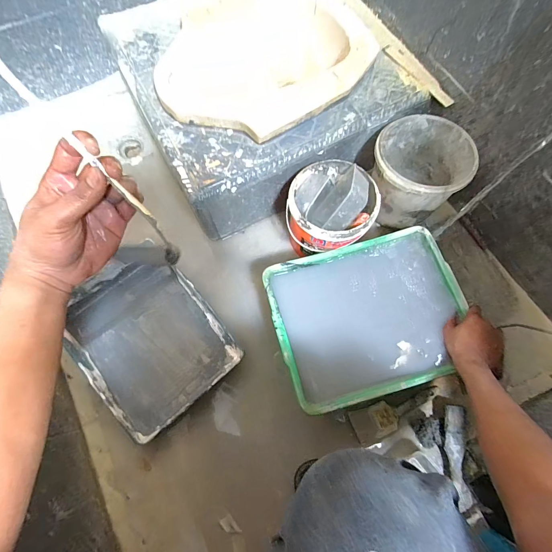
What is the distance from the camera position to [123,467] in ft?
2.11

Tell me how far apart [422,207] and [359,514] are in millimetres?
640

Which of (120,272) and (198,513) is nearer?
(198,513)

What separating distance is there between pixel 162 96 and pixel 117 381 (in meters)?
0.63

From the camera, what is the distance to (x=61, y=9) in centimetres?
74.9

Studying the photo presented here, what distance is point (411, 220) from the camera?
0.76 meters

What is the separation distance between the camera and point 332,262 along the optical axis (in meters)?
0.68

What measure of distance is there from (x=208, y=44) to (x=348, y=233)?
55.6 cm

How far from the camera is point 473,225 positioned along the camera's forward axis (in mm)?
811

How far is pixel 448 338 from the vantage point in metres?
0.60

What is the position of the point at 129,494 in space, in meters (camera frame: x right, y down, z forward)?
(-0.296, 0.441, 0.628)

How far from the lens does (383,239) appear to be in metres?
0.69

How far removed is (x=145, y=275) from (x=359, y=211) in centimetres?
53.3

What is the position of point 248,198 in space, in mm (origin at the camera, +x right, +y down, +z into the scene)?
(-62, -178, 710)

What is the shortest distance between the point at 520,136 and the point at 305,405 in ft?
2.21

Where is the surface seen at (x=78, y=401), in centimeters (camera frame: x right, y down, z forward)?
(-43.5, 27.7, 68.4)

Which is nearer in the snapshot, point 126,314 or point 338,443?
point 338,443

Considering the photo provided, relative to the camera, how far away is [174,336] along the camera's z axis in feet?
2.35

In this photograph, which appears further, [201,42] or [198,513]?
[201,42]

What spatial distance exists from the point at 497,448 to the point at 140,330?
691 millimetres

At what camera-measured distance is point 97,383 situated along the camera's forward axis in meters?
0.65
